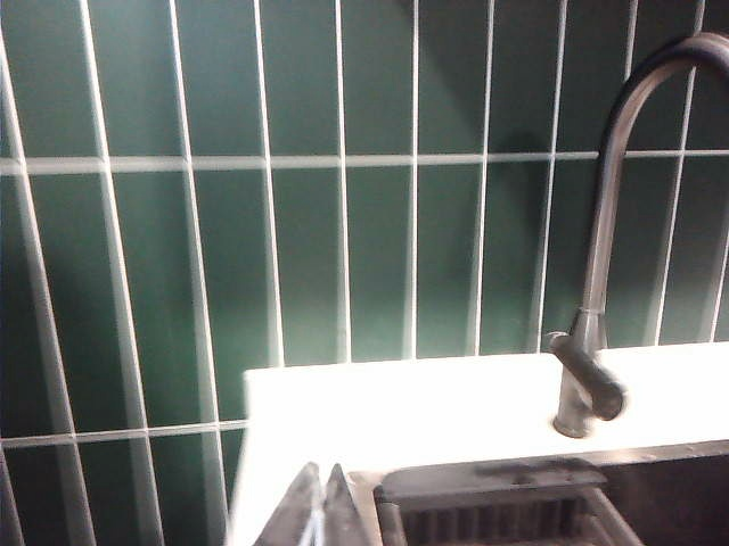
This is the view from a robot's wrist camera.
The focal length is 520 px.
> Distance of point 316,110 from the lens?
53 cm from the camera.
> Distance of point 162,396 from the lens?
59 cm from the camera.
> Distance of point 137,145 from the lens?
52 cm from the camera.
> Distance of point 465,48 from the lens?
53 cm from the camera.
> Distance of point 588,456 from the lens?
52 cm from the camera.
